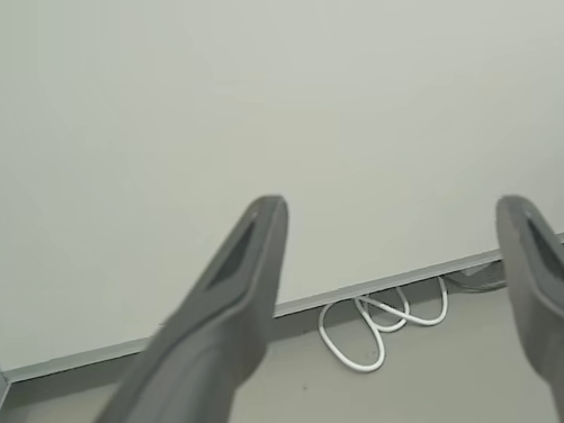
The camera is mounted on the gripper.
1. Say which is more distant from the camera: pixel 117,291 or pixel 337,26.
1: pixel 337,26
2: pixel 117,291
2
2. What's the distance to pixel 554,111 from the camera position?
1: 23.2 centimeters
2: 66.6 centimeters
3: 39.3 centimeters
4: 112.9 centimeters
2
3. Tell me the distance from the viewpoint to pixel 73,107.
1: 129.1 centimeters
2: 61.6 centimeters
2
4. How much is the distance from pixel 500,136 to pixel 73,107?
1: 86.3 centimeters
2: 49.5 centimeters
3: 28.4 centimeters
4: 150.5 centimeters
2
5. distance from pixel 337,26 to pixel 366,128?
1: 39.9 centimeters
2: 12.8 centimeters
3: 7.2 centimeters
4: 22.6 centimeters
2
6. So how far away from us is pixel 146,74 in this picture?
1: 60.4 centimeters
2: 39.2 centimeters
1
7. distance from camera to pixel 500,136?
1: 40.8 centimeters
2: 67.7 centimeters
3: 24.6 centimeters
2
